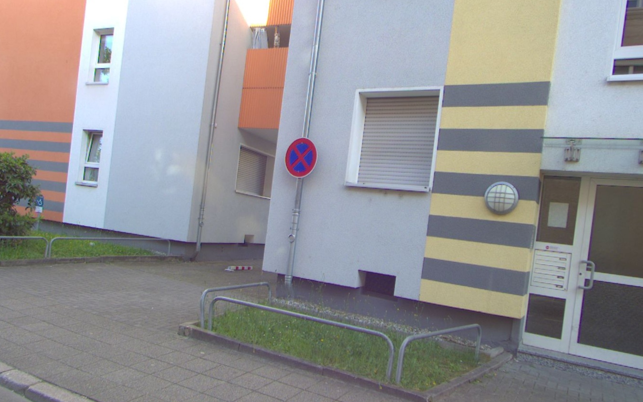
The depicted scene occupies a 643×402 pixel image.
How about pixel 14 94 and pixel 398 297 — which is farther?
pixel 14 94

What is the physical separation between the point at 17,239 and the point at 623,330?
1049 centimetres

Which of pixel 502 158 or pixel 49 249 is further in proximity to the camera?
pixel 49 249

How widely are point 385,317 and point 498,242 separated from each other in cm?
186

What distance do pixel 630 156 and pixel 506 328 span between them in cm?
235

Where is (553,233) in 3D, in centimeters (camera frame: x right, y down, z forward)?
(292, 40, 605)

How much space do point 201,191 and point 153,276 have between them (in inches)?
133

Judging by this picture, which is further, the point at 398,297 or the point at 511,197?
the point at 398,297

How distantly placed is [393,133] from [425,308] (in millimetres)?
2486

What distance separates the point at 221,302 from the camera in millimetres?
7325

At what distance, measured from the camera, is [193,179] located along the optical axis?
11787mm

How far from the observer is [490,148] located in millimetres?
6093

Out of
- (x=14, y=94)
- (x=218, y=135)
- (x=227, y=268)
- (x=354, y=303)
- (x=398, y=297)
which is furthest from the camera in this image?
(x=14, y=94)

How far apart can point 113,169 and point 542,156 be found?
432 inches

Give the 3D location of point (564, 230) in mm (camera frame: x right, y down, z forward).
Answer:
(3037, 365, 6000)

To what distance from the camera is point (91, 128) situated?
13.3 metres

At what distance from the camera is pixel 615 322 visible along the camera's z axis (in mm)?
5629

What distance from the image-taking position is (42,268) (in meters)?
8.54

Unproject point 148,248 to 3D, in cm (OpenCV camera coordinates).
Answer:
(-456, 121, 1224)

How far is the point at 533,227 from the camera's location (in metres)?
5.72

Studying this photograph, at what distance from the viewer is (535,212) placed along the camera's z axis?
5.78m

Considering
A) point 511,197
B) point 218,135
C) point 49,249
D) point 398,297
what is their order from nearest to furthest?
point 511,197, point 398,297, point 49,249, point 218,135

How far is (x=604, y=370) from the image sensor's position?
5.32 metres
